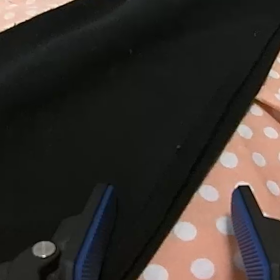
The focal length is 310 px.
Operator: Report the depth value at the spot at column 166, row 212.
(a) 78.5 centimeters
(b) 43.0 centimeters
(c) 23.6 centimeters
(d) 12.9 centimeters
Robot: (d)
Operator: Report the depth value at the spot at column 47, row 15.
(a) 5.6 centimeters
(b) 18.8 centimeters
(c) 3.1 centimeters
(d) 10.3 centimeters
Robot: (b)
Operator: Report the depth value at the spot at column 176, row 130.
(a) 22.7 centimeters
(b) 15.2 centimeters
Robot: (b)
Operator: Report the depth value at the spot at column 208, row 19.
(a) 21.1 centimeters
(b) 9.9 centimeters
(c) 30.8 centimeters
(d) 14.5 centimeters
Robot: (a)
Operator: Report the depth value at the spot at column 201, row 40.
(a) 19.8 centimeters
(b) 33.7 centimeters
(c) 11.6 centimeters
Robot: (a)
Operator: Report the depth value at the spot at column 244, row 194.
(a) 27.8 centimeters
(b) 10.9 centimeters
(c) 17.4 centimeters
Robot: (b)
